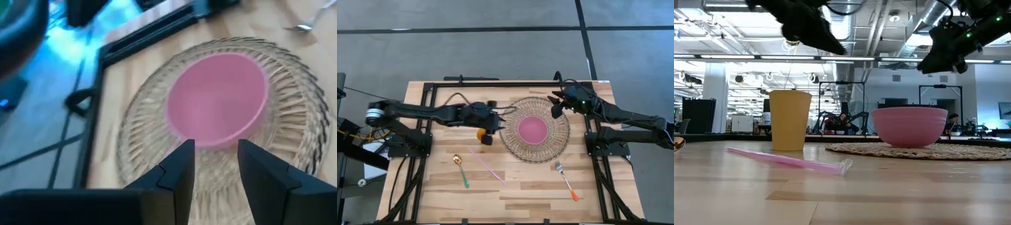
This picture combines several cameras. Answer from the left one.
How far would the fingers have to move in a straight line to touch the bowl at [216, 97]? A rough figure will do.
It's 25 cm.
